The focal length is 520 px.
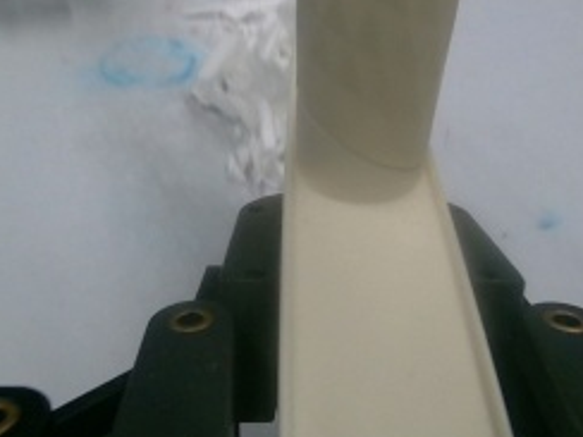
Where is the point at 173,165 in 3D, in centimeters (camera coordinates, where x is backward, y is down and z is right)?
(-22.8, -2.3, -5.1)

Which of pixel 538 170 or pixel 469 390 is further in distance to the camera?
pixel 538 170

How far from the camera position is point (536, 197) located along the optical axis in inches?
9.01

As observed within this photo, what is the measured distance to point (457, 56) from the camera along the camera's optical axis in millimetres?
292

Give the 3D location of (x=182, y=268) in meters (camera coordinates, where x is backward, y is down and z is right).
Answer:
(-0.196, 0.019, -0.041)

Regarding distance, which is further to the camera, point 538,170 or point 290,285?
point 538,170

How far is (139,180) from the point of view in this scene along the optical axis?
0.729 ft

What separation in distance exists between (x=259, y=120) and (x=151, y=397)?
0.654ft

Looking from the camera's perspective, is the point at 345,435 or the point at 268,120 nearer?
the point at 345,435

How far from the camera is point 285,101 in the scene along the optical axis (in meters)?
0.256

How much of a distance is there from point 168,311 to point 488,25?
0.306m

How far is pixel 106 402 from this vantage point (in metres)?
0.069

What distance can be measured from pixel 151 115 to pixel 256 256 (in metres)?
0.177

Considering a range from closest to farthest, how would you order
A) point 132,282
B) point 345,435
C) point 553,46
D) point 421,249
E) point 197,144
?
point 345,435 < point 421,249 < point 132,282 < point 197,144 < point 553,46

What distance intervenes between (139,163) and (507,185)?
16.4cm

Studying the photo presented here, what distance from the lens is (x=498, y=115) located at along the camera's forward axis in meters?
0.262

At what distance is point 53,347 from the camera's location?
17.5 centimetres

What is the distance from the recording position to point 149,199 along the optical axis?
216 mm

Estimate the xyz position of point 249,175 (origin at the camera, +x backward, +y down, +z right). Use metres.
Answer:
(-0.226, -0.019, -0.018)

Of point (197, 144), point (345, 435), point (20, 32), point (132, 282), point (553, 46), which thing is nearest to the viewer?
point (345, 435)

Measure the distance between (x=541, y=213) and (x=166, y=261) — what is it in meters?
0.159

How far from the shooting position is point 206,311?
0.075m
